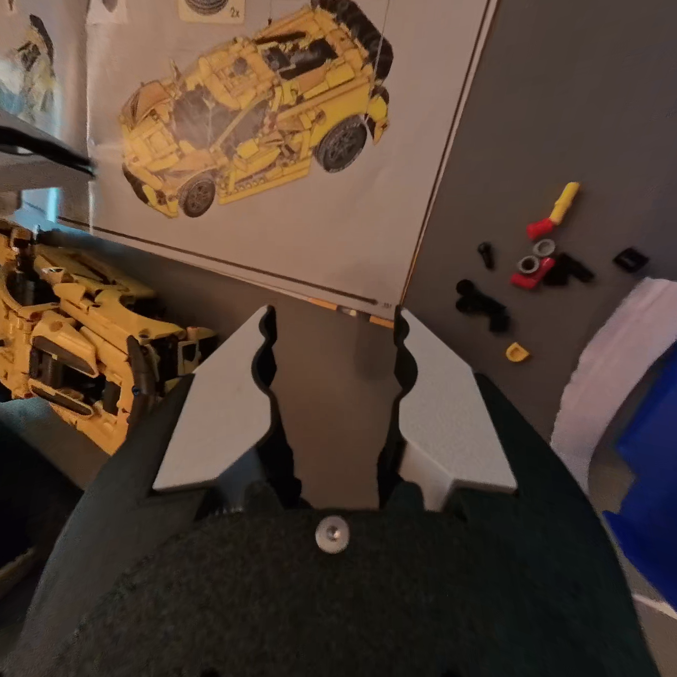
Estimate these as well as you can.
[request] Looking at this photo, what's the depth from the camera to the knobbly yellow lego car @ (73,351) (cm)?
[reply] 18.5 centimetres.
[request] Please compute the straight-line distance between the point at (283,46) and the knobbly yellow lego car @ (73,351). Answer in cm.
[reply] 22.1 centimetres.
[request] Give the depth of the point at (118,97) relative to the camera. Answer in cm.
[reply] 19.1 centimetres.
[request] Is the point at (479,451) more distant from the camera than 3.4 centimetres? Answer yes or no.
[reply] Yes.
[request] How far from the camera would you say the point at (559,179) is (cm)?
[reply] 12.3 centimetres.
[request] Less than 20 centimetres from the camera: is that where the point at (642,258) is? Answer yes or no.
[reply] Yes.
